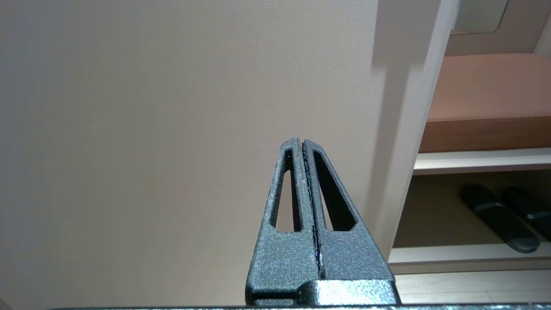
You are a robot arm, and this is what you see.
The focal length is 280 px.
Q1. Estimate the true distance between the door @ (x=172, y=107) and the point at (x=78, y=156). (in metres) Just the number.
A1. 0.186

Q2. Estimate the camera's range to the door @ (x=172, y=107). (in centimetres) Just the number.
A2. 41.2

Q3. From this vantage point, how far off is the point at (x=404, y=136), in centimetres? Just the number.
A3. 45.4

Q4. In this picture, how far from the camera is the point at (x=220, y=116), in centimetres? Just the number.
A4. 42.3

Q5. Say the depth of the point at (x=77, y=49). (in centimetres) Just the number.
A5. 36.3

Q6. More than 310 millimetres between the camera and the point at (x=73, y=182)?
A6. Yes.

